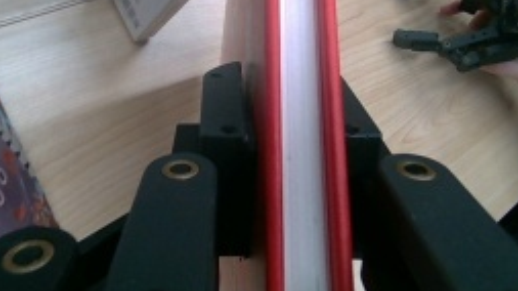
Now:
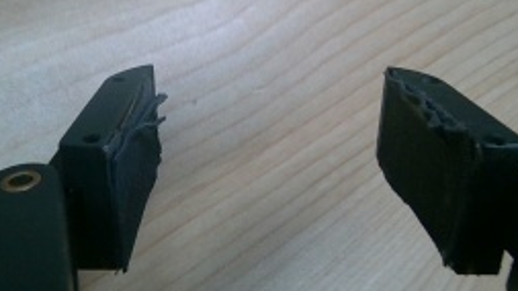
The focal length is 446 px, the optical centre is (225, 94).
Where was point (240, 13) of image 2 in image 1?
hidden
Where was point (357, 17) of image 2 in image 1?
hidden
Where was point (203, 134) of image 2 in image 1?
hidden
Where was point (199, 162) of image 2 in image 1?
hidden
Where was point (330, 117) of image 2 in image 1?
hidden
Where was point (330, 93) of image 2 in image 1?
hidden
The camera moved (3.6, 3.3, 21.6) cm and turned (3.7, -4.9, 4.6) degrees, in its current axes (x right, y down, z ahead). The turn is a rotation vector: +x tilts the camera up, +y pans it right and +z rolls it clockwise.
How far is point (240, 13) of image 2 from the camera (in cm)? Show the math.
In image 1: hidden, so can't triangulate
Estimated depth ≈ 13.8 cm
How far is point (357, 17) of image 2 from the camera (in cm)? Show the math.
In image 1: hidden, so can't triangulate
Estimated depth ≈ 15.4 cm
